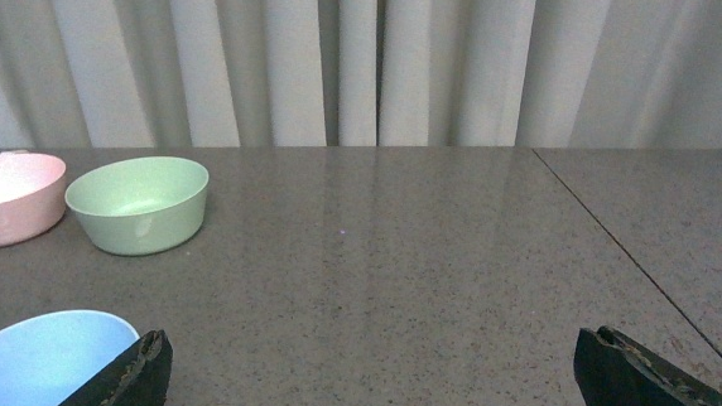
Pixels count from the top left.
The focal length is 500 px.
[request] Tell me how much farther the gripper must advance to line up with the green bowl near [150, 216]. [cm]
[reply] 27.0
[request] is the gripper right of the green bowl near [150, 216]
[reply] Yes.
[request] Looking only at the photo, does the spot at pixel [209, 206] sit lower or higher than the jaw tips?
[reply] Higher.
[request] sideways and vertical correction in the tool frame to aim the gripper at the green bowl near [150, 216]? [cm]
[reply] left by 14.1; down by 12.0
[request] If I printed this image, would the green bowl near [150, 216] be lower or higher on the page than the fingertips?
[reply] Higher.
